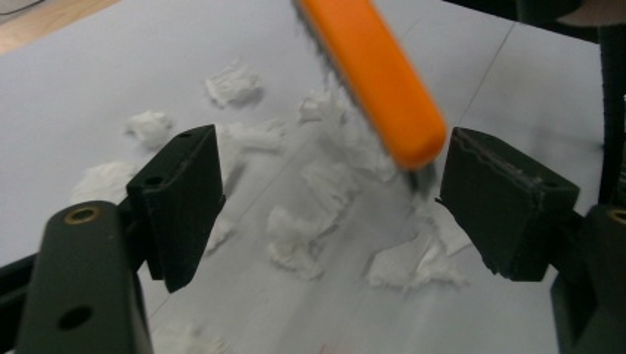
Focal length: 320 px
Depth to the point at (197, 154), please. 9.0 centimetres
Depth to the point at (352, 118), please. 26.5 centimetres
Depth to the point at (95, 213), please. 7.3 centimetres
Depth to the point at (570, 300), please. 6.7 centimetres
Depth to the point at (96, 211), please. 7.3 centimetres
